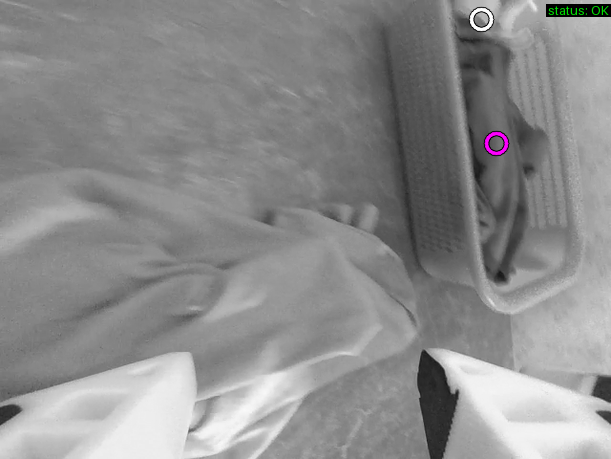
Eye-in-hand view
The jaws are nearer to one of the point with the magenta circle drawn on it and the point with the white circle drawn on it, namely the point with the magenta circle drawn on it.
